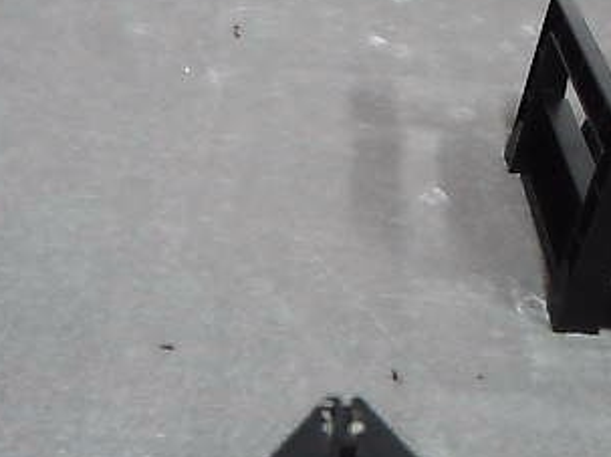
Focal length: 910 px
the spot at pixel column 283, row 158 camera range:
15 in
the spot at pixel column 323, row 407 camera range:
5 in
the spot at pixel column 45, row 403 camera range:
10 in
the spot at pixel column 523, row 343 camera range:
12 in
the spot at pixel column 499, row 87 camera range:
18 in
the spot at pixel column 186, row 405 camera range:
10 in
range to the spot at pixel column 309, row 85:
17 in
